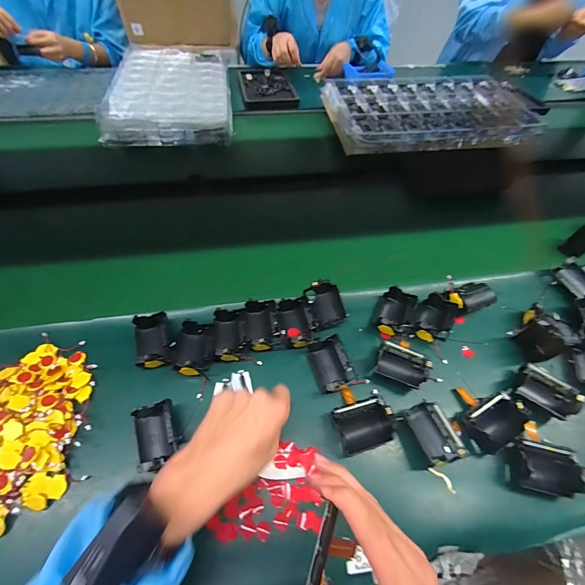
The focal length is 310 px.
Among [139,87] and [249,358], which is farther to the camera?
[139,87]

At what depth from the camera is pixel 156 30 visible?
2.999 feet

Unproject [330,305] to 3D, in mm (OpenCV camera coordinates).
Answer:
(61, 21, 495)

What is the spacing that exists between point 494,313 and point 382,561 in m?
0.445

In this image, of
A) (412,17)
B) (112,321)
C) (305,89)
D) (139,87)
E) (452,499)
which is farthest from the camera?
(412,17)

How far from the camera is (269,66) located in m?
0.988

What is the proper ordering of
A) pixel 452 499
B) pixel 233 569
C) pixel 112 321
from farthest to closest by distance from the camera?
pixel 112 321
pixel 452 499
pixel 233 569

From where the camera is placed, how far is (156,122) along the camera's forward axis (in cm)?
69.7

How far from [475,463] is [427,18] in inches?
83.12

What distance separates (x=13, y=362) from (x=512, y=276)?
2.631 ft

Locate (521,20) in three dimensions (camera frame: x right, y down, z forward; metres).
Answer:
(0.769, -0.914, 1.047)

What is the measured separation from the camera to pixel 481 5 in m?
1.042

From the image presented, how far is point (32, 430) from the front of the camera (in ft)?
1.203

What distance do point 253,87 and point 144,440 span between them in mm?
927

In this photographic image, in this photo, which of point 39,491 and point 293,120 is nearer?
point 39,491

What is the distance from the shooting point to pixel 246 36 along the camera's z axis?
973mm

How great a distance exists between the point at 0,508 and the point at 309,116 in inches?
37.50

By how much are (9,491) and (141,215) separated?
0.477 metres

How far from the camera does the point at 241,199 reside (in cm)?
68.7

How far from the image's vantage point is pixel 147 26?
0.903 m

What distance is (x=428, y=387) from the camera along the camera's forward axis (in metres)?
0.448

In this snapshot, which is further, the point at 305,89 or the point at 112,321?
the point at 305,89

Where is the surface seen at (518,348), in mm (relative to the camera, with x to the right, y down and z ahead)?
(354, 88, 487)
